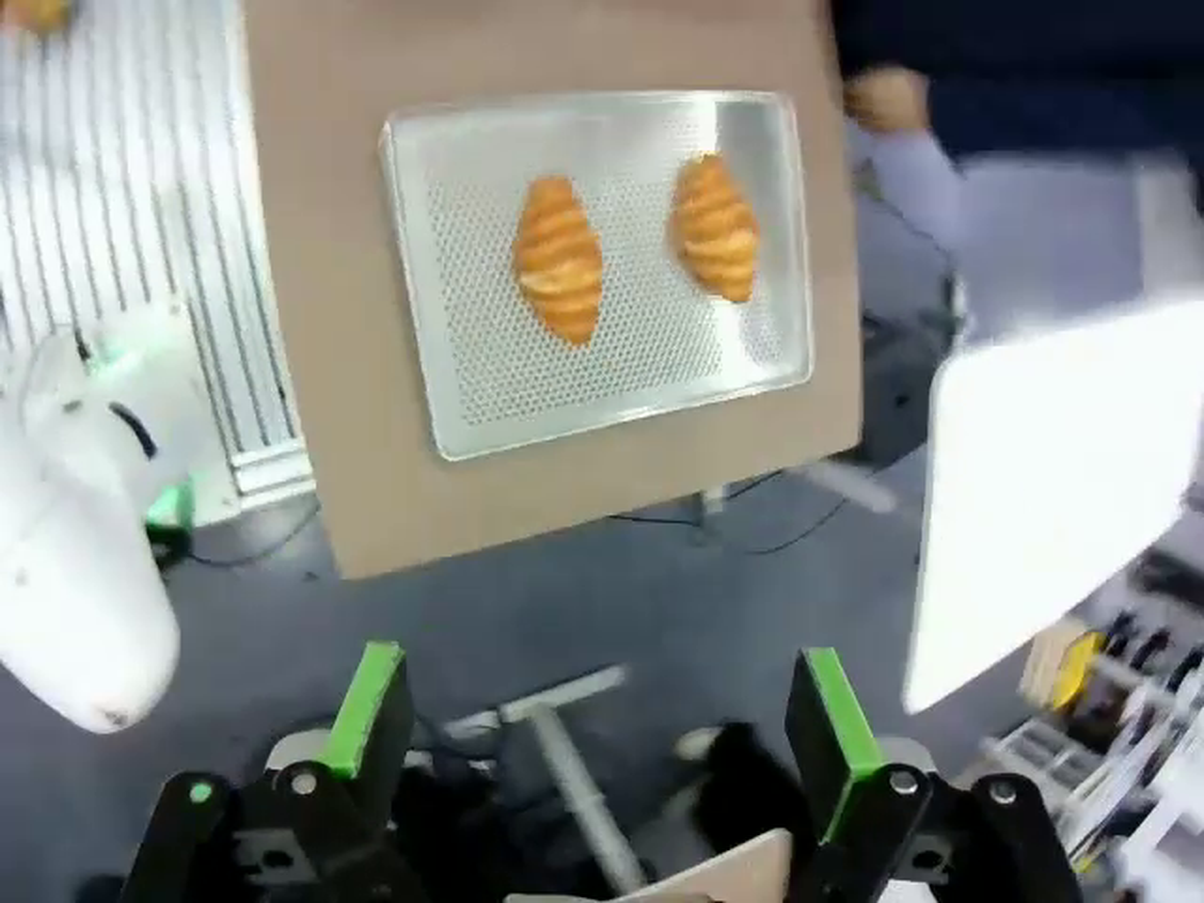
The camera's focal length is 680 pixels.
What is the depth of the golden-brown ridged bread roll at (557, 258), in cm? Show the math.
Real span ≈ 13.9 cm
Opposite edges: (557, 177), (557, 335)
Apparent span = 335 - 177 = 158 px
Depth = focal length · real span / apparent span = 680 · 13.9 / 158 = 59.8 cm
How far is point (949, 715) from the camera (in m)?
2.686
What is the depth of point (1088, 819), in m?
2.142
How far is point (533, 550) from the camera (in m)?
1.698
